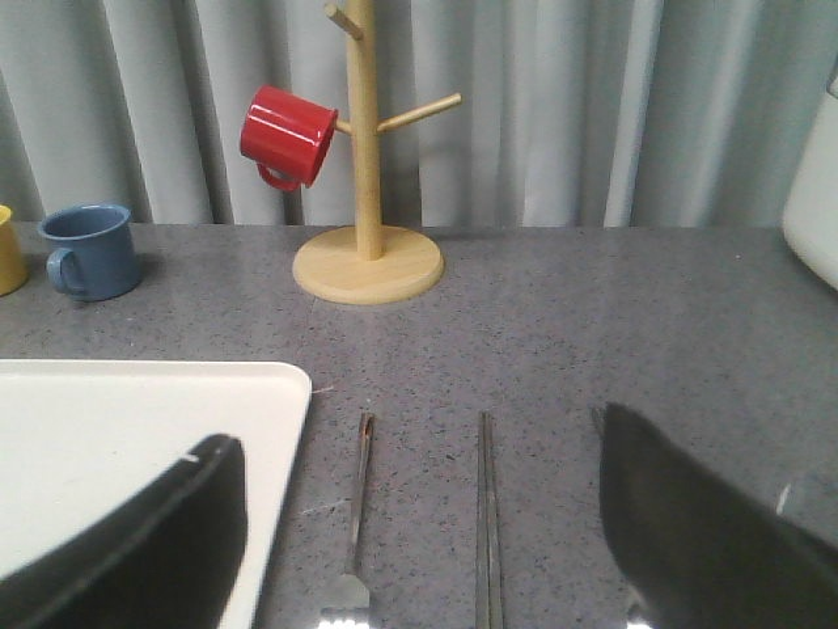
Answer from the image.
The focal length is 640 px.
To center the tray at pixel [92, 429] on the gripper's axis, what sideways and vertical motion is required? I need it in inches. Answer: left: 9, then down: 7
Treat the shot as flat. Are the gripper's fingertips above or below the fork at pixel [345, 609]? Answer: above
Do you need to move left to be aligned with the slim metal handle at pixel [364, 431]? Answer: yes
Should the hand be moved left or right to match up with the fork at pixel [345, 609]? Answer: left
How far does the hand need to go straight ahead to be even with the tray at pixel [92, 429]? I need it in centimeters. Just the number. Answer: 29
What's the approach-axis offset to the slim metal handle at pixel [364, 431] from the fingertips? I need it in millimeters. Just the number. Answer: 283
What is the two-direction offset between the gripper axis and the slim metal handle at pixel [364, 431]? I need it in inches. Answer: left: 2, then down: 7
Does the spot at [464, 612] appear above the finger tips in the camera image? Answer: no
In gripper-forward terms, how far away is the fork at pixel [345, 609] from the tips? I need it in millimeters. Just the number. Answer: 157
